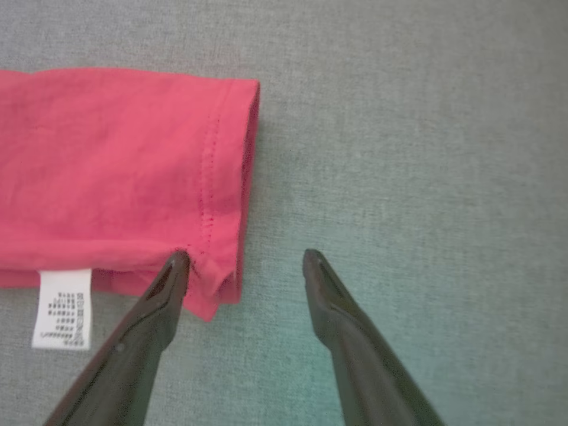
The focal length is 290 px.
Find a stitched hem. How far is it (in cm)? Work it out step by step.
Position in the image: (217, 177)
Opposite edges: (216, 303), (238, 80)
Size in pixels = sqrt((238 - 216)^2 + (303 - 80)^2) = 224 px
Real size: about 9.7 cm
Distance from the camera = focal length * real size / size in pixels = 290 * 9.7 / 224 = 12.6 cm
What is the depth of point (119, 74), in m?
0.137
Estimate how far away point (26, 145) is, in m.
0.133
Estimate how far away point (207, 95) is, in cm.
12.8
